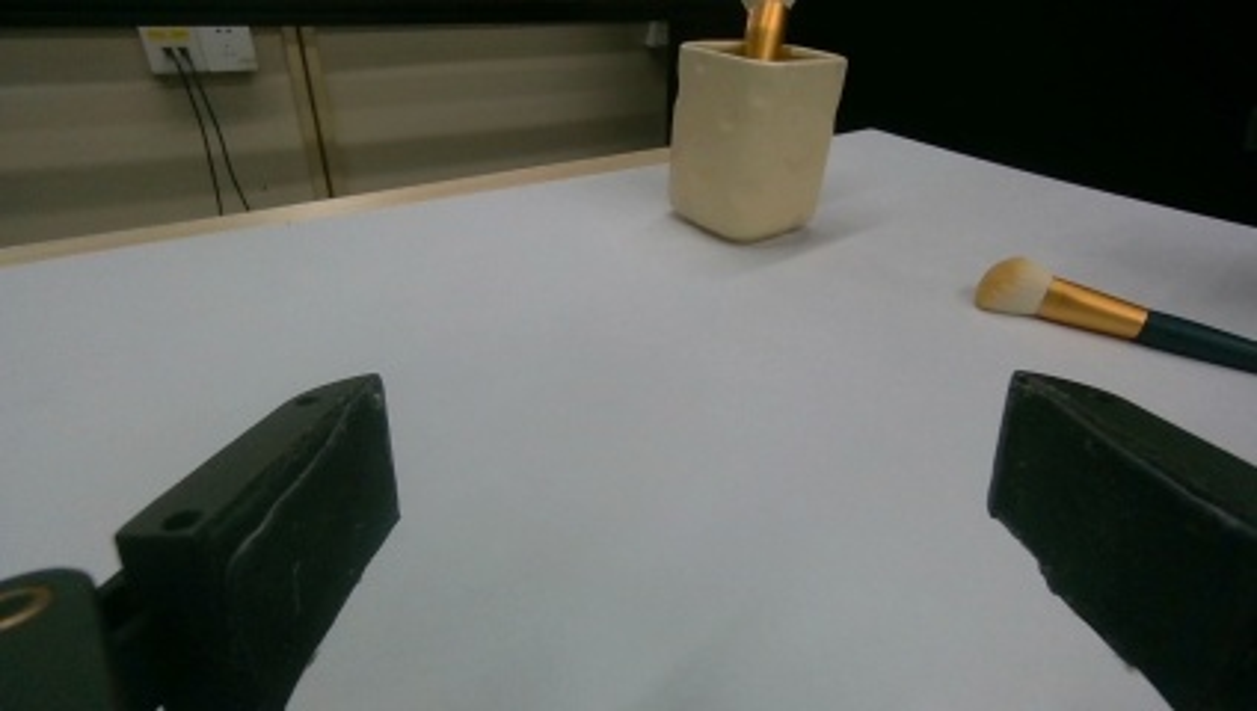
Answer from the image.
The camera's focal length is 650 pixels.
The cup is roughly 94 millimetres across.
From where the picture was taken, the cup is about 370 millimetres away.
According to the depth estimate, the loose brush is 329 millimetres from the camera.
